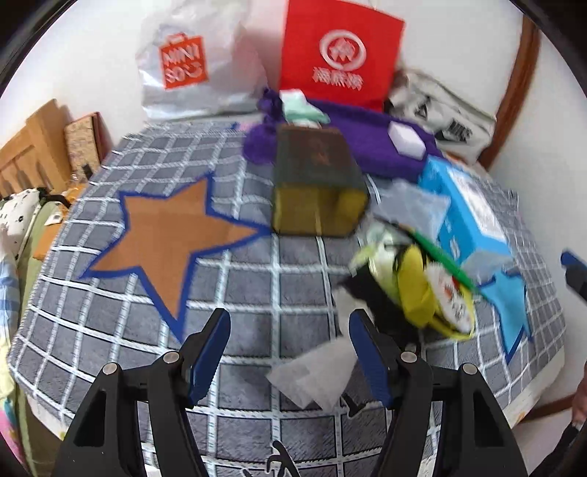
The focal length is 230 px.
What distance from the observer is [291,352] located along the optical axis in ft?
0.497

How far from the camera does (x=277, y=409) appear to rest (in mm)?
127

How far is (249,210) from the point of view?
22.2 centimetres

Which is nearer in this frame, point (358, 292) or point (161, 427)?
point (161, 427)

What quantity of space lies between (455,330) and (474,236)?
0.105m

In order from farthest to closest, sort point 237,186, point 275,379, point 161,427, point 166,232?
point 237,186, point 166,232, point 275,379, point 161,427

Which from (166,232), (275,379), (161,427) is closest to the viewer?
(161,427)

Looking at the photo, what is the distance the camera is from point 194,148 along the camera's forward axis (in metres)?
0.283

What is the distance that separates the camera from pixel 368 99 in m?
0.368

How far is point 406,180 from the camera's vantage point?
28.5 centimetres

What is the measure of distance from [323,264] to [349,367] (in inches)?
3.57

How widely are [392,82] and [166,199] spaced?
0.536 metres

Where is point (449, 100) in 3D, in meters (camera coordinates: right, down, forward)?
(0.369, -0.356, 0.327)

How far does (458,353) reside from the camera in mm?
159

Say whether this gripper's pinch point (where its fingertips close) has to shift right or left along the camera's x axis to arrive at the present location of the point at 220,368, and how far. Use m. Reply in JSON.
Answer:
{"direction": "left", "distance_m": 0.049}

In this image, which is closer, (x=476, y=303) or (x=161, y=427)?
(x=161, y=427)

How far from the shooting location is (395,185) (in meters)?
0.272

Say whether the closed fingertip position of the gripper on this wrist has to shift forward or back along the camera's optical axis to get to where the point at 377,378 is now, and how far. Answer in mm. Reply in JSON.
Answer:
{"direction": "back", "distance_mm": 59}

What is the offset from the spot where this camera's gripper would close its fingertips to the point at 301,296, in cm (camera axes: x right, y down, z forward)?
(0.9, -0.2, 4.7)

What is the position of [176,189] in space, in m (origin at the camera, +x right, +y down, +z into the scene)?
(-0.133, -0.077, 0.232)

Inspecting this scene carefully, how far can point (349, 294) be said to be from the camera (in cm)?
18.0

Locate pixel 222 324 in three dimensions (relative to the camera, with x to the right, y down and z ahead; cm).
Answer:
(-3.3, 3.3, 10.1)

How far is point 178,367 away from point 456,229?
0.274 meters

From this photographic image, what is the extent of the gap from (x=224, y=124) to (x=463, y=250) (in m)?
0.397

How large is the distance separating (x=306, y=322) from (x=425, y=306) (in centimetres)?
8.8

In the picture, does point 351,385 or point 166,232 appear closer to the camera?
point 351,385

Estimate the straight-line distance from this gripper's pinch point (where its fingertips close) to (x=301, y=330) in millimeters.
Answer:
38
